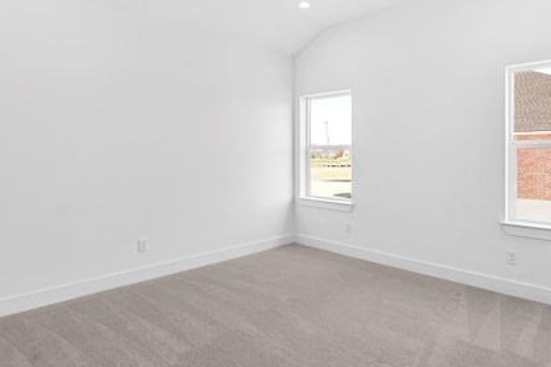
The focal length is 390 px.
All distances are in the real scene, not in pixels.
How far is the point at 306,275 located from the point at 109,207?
6.63 ft

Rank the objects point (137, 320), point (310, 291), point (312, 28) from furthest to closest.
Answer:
point (312, 28), point (310, 291), point (137, 320)

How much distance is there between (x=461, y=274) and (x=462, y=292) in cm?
28

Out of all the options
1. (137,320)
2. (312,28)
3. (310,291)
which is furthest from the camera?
(312,28)

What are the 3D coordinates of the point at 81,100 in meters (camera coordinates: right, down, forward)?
(-1.72, -0.75, 3.42)

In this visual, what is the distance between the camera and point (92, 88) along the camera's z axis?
11.4ft

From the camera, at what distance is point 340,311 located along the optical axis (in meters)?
3.13

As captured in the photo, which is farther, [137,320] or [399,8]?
[399,8]

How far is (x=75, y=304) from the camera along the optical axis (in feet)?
11.0

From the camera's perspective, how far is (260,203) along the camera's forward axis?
4971mm

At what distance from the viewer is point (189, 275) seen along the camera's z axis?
160 inches

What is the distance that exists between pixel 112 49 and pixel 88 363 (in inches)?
104

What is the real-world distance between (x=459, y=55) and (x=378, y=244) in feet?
7.06

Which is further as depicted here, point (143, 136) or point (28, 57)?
point (143, 136)

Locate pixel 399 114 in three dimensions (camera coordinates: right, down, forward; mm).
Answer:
(1334, -745, 4044)

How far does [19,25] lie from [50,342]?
7.89 ft

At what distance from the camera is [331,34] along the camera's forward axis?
4662mm

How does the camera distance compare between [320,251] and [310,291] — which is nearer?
[310,291]

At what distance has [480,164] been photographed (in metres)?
3.48

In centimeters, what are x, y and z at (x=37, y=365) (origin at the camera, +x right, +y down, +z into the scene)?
(-141, 107, 242)

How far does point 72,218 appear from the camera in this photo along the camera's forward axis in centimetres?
345

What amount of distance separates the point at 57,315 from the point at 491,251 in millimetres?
3673

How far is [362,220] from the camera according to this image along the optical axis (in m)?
4.51
